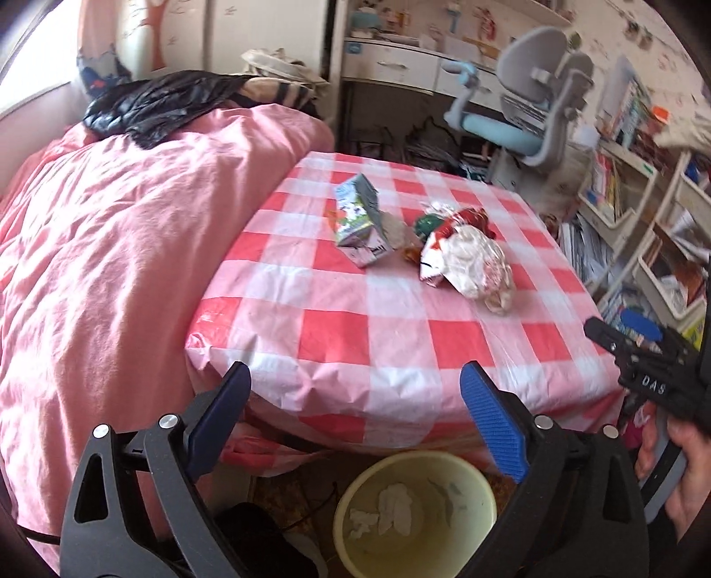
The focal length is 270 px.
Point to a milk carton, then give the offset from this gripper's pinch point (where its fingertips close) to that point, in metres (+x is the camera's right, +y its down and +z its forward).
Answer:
[362, 222], offset (0.009, -0.096, 0.120)

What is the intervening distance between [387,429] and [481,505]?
9.51 inches

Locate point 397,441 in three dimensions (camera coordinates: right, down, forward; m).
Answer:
(0.042, 0.144, 0.229)

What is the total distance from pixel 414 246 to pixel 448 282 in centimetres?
6.9

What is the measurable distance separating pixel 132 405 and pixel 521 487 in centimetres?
22.8

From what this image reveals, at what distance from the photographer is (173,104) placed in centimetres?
50.2

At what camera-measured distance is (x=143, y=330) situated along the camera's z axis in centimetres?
17.1

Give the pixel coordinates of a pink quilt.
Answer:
[111, 249]

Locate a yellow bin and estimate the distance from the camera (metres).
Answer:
(416, 511), 0.390 metres

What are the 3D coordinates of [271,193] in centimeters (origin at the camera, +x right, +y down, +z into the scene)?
(-12.5, -14.5, 38.5)

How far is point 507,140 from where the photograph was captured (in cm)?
65.1

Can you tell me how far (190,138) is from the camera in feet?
1.410

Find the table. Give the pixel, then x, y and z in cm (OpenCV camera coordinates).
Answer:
(356, 338), at (0.2, 4.0, 21.9)

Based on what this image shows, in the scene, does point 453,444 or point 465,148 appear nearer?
point 453,444

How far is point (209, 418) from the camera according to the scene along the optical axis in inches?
2.78

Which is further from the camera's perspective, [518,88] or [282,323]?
[518,88]

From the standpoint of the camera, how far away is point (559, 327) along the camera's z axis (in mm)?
252

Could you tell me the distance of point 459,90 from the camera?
922 millimetres

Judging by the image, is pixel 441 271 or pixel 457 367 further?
pixel 441 271

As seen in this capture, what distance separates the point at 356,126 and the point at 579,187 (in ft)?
4.348

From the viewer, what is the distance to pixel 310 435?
0.246 meters
